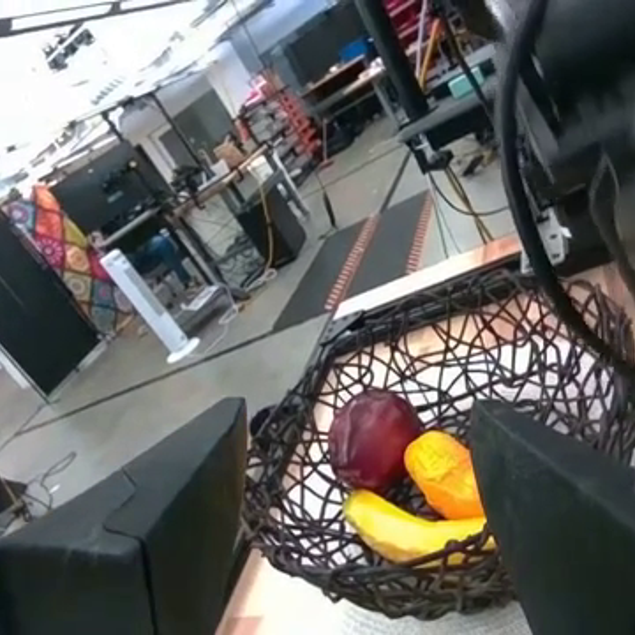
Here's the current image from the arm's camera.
lateral correction for the fruit at (376, 425)	right by 45 millimeters
the fruit at (376, 425) vertical alignment error from the gripper's centerline, hand camera	down by 188 millimeters
the fruit at (376, 425) depth along approach from the gripper tips	322 millimeters
